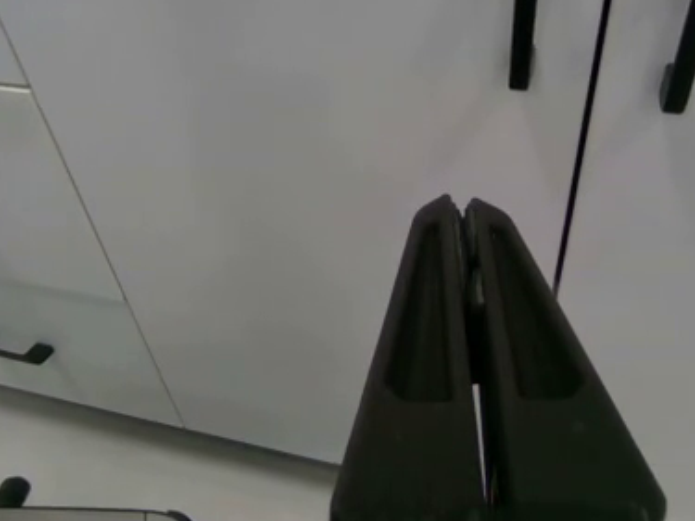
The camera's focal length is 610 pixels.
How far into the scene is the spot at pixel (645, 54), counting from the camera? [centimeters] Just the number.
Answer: 27.8
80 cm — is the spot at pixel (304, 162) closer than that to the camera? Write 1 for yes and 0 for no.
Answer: 1
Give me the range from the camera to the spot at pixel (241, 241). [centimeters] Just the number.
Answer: 47.3
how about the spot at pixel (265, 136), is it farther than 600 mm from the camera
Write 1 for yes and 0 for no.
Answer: 0
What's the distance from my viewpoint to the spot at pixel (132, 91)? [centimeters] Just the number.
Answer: 41.3
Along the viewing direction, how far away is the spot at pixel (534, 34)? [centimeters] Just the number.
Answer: 28.9
